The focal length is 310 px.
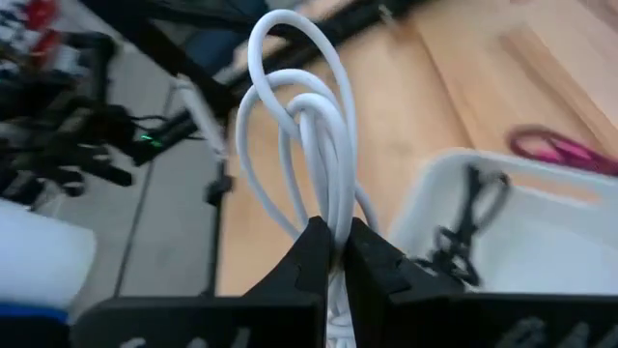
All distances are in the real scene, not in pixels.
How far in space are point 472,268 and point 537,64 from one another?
0.20m

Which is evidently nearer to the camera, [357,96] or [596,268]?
[596,268]

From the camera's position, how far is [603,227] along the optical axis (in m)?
0.21

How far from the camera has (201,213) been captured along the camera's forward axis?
48.3 centimetres

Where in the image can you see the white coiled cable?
(300, 126)

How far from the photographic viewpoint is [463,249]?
255 millimetres

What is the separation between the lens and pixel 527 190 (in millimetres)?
250

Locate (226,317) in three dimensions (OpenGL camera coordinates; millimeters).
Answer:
(-9, -16, -34)

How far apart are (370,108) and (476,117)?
0.12 m

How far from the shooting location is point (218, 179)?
1.605 feet

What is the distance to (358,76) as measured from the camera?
421 millimetres

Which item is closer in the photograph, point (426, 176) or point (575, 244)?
point (575, 244)

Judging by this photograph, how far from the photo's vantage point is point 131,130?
639mm

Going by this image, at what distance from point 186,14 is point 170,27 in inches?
1.56

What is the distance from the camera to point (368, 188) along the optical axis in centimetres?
33.6

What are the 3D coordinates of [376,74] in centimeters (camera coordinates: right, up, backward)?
(9.1, 13.0, -40.5)

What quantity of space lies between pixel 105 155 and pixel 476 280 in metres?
0.55

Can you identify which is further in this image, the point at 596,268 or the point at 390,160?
the point at 390,160
